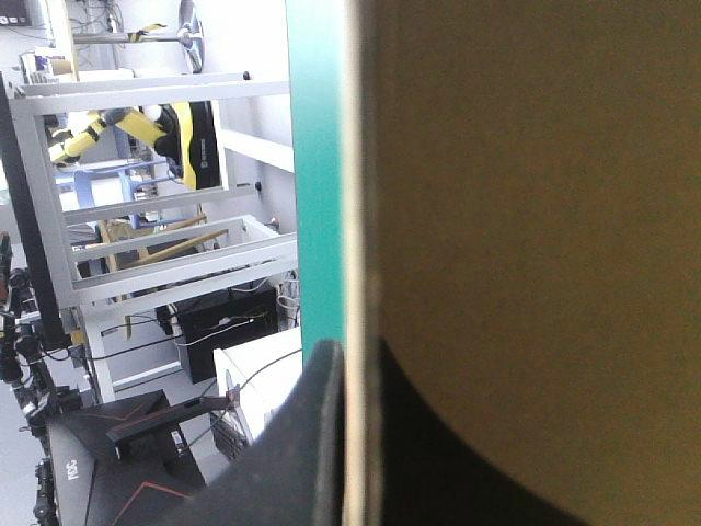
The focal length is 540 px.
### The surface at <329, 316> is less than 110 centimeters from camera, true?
Yes.

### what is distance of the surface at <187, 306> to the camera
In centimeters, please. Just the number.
229.9

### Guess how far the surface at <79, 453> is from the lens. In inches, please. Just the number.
65.9

